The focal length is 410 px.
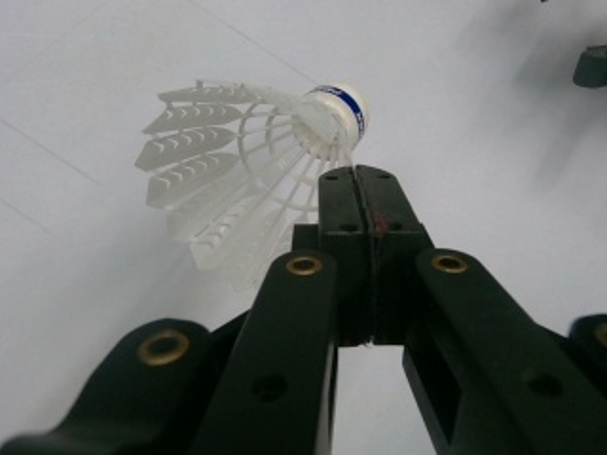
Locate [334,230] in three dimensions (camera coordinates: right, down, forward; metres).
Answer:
(0.007, 0.001, 0.090)

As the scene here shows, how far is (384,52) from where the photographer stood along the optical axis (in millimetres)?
258

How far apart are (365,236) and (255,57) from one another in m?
0.187

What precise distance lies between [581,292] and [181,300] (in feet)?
0.717

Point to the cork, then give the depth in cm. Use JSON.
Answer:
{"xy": [340, 109], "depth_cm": 14.7}

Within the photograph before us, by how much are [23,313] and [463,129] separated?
0.815ft

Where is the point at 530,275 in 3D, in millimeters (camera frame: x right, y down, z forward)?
(129, 27, 224)

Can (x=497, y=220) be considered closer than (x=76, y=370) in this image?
No

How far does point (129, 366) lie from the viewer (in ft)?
0.194

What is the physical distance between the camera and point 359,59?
253 millimetres

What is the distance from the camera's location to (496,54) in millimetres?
272

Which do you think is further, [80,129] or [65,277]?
[80,129]

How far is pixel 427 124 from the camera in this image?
24.6 cm

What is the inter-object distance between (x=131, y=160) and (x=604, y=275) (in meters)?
0.272

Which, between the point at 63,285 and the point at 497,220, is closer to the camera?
the point at 63,285

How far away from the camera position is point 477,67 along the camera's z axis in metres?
0.266

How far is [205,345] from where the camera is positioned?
6.3 cm

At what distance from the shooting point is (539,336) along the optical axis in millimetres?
58
